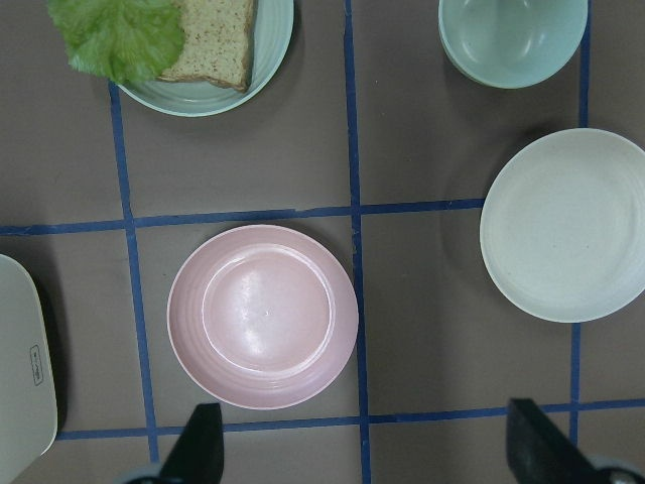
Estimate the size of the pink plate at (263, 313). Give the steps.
True size: about 20.7 cm
Edges: (167, 317), (357, 317)
Size in pixels = 357 - 167 = 190 px
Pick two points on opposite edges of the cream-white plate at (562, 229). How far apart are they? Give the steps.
True size: about 20.0 cm
Edges: (562, 131), (562, 322)
Size in pixels = 322 - 131 = 191 px
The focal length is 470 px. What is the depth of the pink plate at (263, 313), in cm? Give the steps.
Distance from the camera = focal length * true size / size in pixels = 470 * 20.7 / 190 = 51.2 cm
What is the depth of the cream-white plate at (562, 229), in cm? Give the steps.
Distance from the camera = focal length * true size / size in pixels = 470 * 20.0 / 191 = 49.2 cm
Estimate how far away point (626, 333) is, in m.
0.533
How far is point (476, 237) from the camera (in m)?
0.512
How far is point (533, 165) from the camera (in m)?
0.484
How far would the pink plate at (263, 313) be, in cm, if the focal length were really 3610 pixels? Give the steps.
Distance from the camera = focal length * true size / size in pixels = 3610 * 20.7 / 190 = 393.3 cm
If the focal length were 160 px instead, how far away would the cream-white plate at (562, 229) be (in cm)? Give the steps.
Distance from the camera = focal length * true size / size in pixels = 160 * 20.0 / 191 = 16.8 cm
